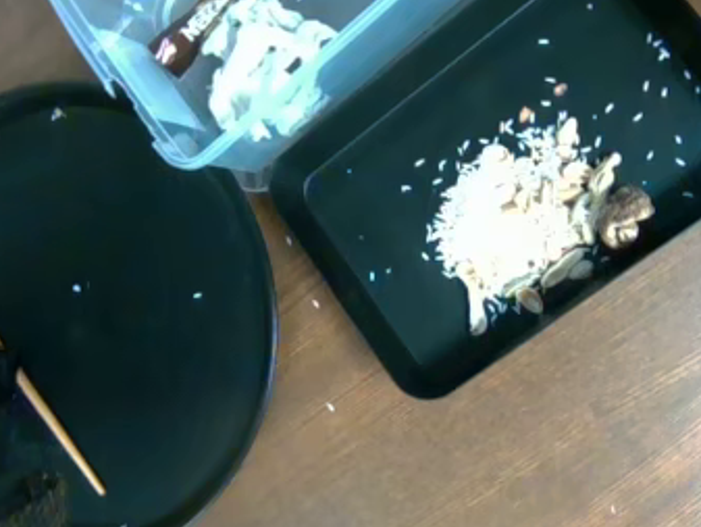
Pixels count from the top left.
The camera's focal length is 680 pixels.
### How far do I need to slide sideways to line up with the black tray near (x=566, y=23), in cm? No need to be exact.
12 centimeters right.

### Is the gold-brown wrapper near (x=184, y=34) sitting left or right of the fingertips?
Left.

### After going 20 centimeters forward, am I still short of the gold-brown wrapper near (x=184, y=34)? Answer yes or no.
Yes.

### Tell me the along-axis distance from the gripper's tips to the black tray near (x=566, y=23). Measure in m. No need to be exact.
0.39 meters.

